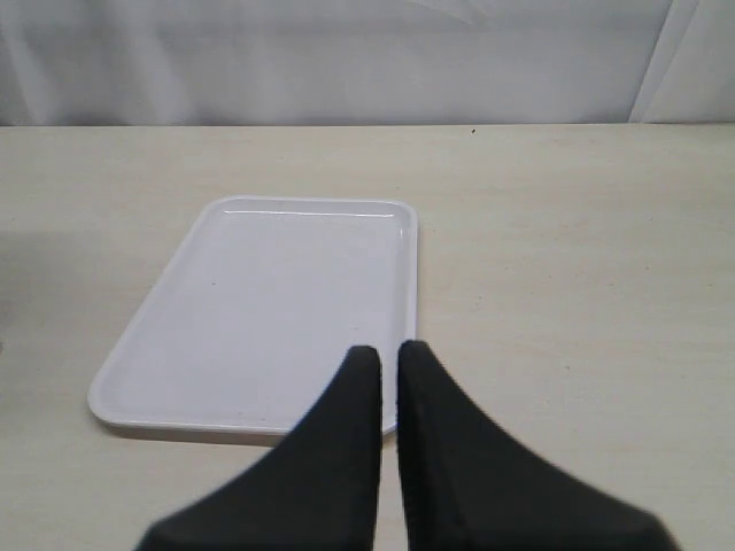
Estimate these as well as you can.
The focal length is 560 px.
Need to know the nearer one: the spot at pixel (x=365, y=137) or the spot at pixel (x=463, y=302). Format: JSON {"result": "spot at pixel (x=463, y=302)"}
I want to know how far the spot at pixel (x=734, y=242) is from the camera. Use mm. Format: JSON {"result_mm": 503}
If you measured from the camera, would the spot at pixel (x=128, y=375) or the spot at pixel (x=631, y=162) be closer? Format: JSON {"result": "spot at pixel (x=128, y=375)"}
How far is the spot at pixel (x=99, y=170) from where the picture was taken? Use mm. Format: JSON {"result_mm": 630}
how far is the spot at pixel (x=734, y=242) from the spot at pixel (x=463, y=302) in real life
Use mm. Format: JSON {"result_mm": 262}
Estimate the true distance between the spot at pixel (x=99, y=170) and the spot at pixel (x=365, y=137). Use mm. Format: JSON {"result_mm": 307}
